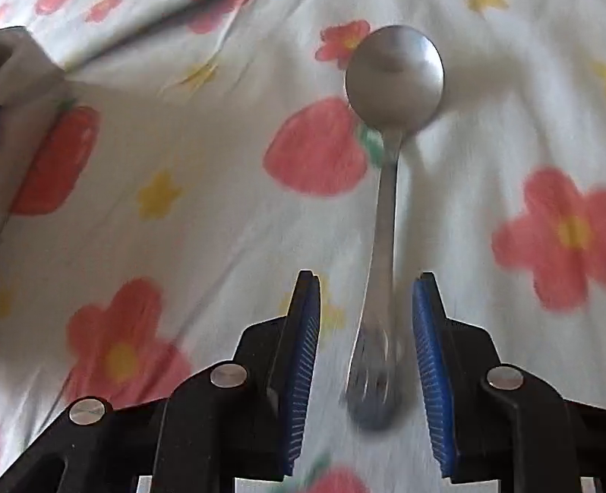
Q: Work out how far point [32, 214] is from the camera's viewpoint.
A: 9.1 inches
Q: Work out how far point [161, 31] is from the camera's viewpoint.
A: 10.4 inches
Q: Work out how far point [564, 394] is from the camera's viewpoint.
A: 5.1 inches
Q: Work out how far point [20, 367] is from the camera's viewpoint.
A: 7.7 inches
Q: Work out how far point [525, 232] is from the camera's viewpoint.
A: 6.1 inches
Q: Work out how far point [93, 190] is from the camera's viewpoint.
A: 8.8 inches
